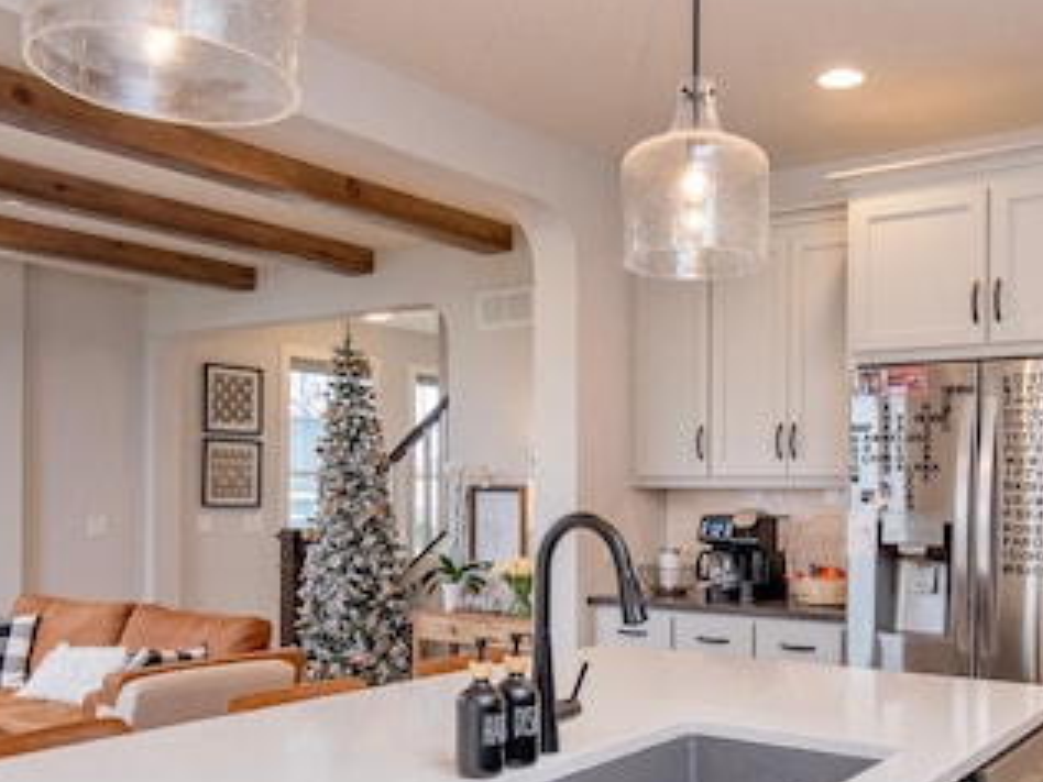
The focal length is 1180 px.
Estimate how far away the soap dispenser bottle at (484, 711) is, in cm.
173.5
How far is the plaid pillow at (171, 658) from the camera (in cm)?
485.9
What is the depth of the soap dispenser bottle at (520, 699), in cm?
179.4
